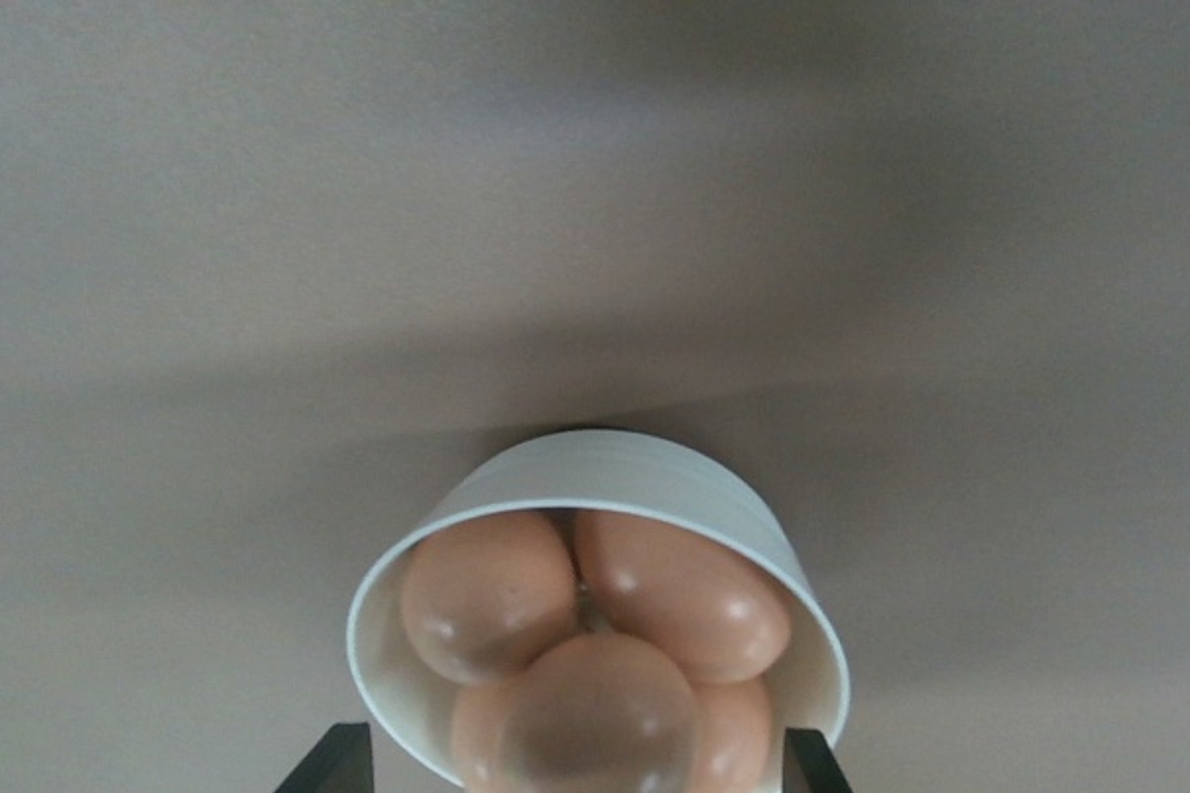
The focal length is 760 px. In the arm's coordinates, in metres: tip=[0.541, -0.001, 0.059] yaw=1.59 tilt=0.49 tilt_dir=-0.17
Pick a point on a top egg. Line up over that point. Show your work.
Top egg: at (596, 732)
Where the gripper would land: (584, 752)
Gap right in the image ≈ 0.003 m
Gap up in the image ≈ 0.012 m
Image right, in the arm's axes = (cos(yaw), sin(yaw)) = (cos(1.59), sin(1.59)) = (-0.019, 1.000)
Image up, in the arm's axes = (-sin(yaw), cos(yaw)) = (-1.000, -0.019)
Move = gap right × image right + gap up × image up = 0.003 × (-0.019, 1.000) + 0.012 × (-1.000, -0.019) = (-0.012, 0.003) m
Target = tip + move = (0.541, -0.001) + (-0.012, 0.003) = (0.529, 0.002) m
Distance to move = √((-0.012)² + 0.003²) = 0.012 m
Already lined up (within 0.02 m)? 0.012 < 0.02, so yes
